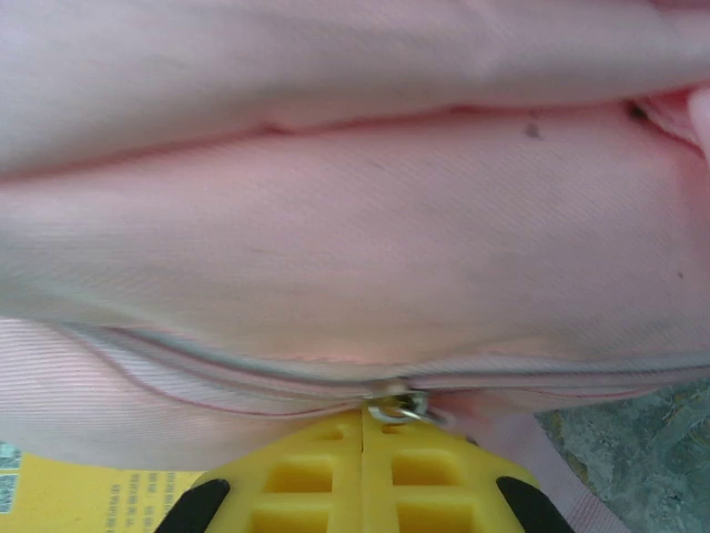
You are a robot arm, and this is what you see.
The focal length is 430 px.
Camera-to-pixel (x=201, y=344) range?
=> 0.072m
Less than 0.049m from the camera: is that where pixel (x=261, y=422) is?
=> No
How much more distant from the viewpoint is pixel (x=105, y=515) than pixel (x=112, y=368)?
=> 0.085m
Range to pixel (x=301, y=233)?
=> 0.060m
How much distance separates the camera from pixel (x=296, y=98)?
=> 0.053m
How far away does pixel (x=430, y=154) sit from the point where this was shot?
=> 0.060m
